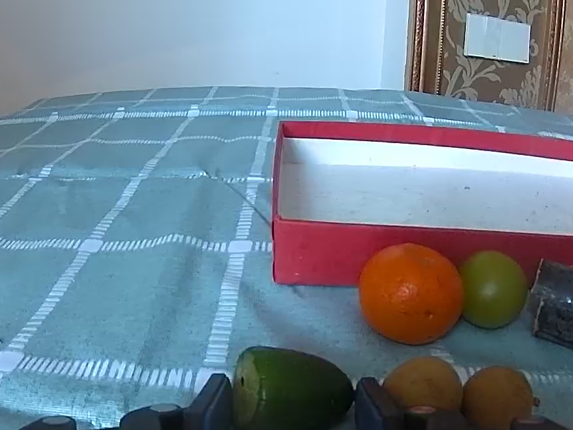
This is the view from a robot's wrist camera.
If the cut green fruit at pixel (288,393) were stacked directly on top of the small orange at pixel (409,286), which way would the cut green fruit at pixel (288,393) have to shift sideways in the image: right or left? right
If this photo were printed on thin paper and viewed through the back against a light, would the cut green fruit at pixel (288,393) appear to the left or right of the small orange at pixel (409,286)? right
If the photo is cropped starting at the upper edge, would the small orange at pixel (409,286) be removed before the cut green fruit at pixel (288,393)? yes
